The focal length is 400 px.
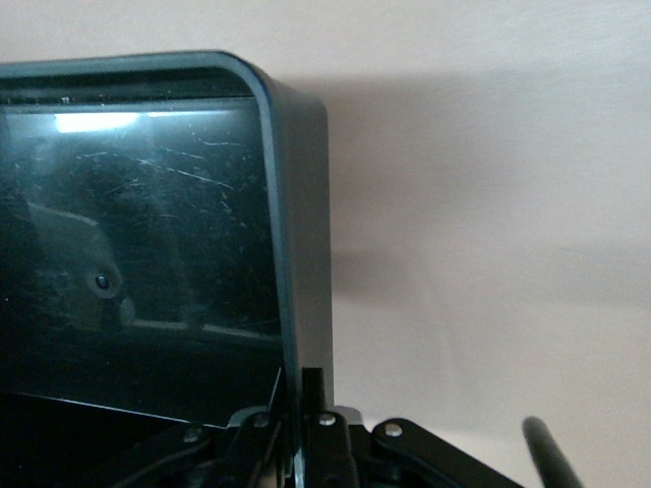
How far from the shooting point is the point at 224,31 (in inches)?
9.03

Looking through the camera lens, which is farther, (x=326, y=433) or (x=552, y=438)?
(x=552, y=438)

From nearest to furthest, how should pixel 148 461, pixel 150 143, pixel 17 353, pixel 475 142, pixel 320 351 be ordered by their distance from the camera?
pixel 148 461
pixel 320 351
pixel 150 143
pixel 475 142
pixel 17 353

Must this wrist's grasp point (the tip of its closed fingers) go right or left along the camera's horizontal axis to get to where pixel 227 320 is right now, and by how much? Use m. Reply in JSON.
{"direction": "left", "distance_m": 0.048}

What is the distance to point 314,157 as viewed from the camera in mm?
144

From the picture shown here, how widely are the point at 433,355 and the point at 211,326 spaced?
0.509 feet

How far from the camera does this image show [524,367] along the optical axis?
0.27m

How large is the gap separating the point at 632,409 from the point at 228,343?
0.872ft

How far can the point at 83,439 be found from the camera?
0.23 meters

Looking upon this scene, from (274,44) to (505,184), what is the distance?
15.5 centimetres

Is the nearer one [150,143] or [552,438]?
[150,143]

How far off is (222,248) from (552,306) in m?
0.20

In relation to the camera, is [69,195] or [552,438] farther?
[552,438]

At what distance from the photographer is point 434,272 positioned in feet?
0.84

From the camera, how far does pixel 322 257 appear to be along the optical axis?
163 millimetres

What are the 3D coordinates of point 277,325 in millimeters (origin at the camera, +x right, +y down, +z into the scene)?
(-29, 46, 228)

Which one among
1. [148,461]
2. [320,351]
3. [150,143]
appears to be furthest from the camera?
[150,143]

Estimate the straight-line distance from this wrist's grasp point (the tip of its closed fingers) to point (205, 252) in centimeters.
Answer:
9.5

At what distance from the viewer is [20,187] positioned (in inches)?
8.48

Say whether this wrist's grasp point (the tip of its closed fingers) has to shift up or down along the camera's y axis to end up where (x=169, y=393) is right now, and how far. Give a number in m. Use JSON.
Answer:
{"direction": "down", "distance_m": 0.033}

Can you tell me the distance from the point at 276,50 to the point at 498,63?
0.12 m

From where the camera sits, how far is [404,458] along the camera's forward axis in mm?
99

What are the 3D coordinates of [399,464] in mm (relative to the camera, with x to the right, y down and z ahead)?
(18, 56, 100)

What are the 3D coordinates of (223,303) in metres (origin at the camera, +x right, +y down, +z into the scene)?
(-0.060, 0.033, 0.226)

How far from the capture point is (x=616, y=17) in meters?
0.18

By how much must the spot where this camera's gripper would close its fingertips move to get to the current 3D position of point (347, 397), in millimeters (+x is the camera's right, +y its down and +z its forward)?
(26, 61, 149)

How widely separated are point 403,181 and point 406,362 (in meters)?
0.14
